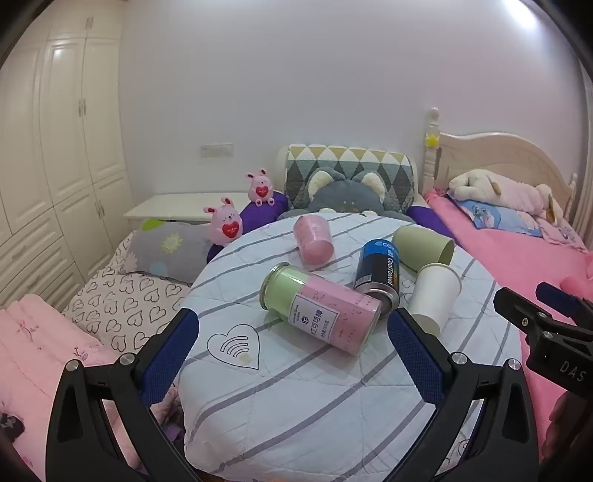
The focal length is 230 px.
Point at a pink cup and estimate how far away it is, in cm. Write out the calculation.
Location: (311, 228)
Edges: (308, 214), (318, 265)
Span in the image = √((318 - 308)² + (265 - 214)²) = 52 px
True span ≈ 8.8 cm
Depth = focal length × true span / span in the image = 230 × 8.8 / 52 = 38.9 cm
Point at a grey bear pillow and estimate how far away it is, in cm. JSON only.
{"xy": [169, 250], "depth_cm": 97.6}
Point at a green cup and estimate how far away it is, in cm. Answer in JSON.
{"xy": [421, 246], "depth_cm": 32.3}
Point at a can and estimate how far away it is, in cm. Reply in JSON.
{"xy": [377, 273], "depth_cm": 26.3}
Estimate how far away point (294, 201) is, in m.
1.106
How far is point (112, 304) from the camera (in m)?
0.801
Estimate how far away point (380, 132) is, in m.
1.062
